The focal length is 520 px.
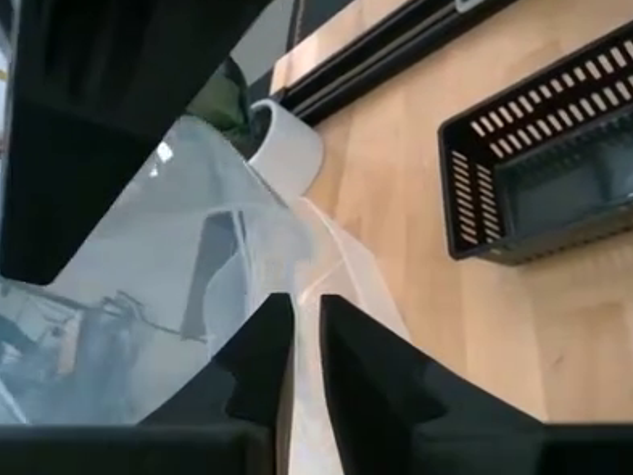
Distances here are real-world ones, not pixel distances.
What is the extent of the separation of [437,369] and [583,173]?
0.320 m

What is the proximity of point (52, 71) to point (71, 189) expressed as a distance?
0.087 ft

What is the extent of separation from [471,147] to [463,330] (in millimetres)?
130

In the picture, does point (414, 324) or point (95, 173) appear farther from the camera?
point (414, 324)

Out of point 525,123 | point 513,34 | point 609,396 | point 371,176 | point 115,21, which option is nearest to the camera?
point 115,21

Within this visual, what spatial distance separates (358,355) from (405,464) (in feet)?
0.061

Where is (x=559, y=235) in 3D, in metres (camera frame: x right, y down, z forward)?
(0.140, -0.001, 0.318)

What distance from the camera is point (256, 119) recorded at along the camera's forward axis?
1.850ft

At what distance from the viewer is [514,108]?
36.3 cm

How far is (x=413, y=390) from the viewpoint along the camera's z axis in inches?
2.63

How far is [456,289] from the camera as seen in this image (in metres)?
0.385

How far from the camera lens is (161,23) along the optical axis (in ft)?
0.328

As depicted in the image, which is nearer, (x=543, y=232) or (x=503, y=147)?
(x=543, y=232)

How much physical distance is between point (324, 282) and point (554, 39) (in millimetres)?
272

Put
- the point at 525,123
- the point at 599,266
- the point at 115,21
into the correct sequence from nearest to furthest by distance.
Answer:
the point at 115,21, the point at 599,266, the point at 525,123

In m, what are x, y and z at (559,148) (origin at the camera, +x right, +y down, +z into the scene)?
(0.163, -0.060, 0.369)

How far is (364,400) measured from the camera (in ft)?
0.260

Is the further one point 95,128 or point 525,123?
point 525,123

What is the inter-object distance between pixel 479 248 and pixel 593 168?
0.096 meters

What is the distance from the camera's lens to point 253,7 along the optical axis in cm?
10.4

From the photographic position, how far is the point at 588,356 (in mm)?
304

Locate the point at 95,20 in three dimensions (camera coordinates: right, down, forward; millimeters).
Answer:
(-41, -40, 92)

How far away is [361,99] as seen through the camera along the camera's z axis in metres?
0.579
